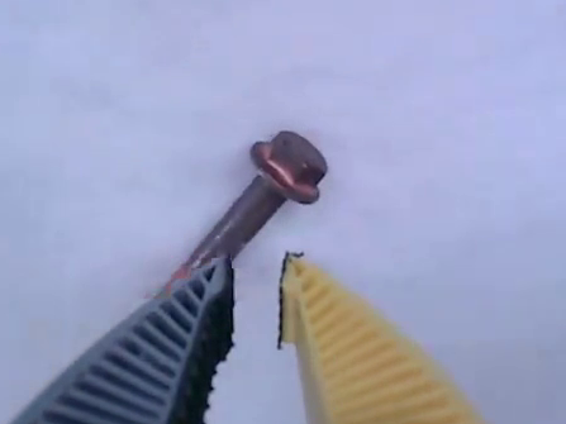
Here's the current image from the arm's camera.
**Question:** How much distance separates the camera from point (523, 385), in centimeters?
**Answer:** 21.7

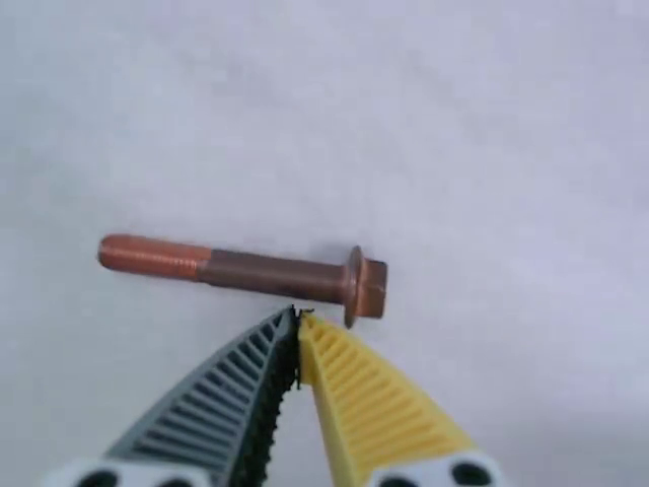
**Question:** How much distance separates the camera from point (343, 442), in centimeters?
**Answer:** 8.7

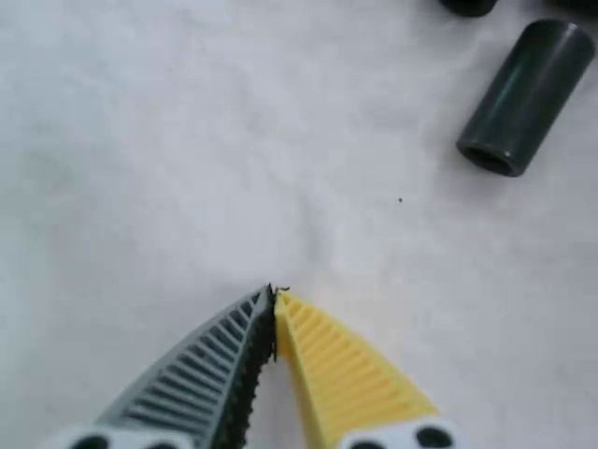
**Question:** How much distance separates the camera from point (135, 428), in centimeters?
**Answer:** 7.9

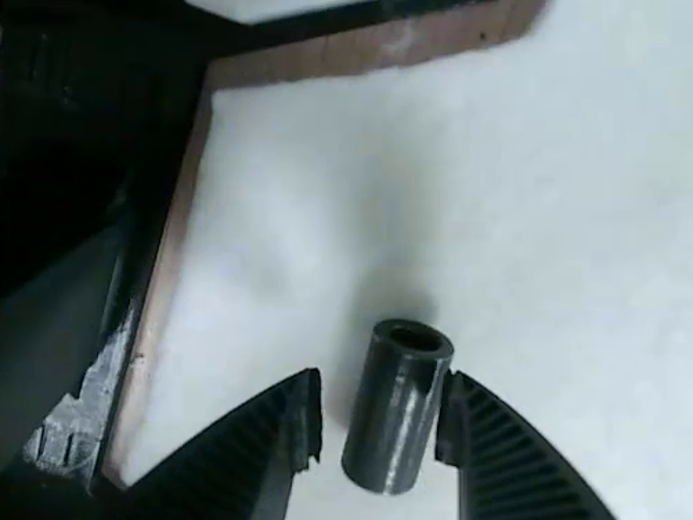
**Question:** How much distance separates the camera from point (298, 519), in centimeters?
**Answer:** 17.9

